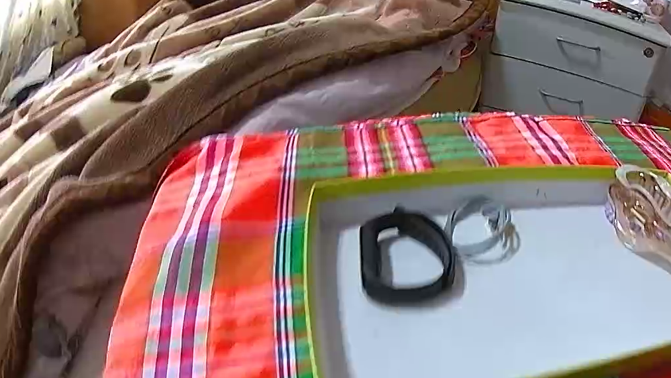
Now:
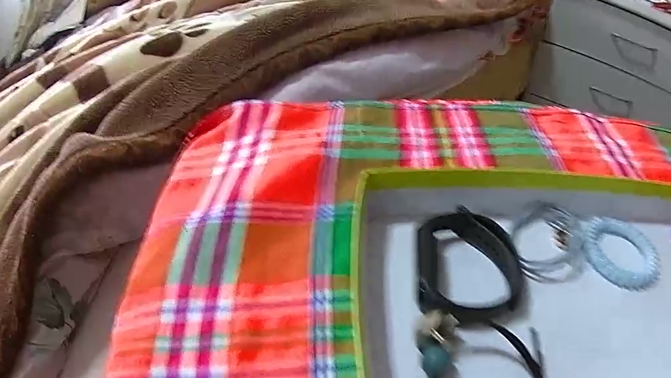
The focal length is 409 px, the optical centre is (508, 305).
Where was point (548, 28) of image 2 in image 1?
[494, 40]
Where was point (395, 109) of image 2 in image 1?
[344, 130]
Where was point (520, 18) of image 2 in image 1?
[469, 33]
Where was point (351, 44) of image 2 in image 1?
[305, 76]
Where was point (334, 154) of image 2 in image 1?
[290, 175]
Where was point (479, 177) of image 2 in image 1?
[415, 179]
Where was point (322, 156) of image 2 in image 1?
[281, 179]
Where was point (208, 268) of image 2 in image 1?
[187, 280]
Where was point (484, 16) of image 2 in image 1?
[429, 36]
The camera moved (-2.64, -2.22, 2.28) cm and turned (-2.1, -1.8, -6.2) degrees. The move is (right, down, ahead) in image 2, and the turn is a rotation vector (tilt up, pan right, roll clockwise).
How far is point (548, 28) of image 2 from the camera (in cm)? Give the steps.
In image 1: (494, 40)
Lens distortion: too large to triangulate
Estimated depth ≈ 74.2 cm
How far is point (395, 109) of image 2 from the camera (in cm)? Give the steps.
In image 1: (344, 130)
Lens distortion: too large to triangulate
Estimated depth ≈ 29.1 cm
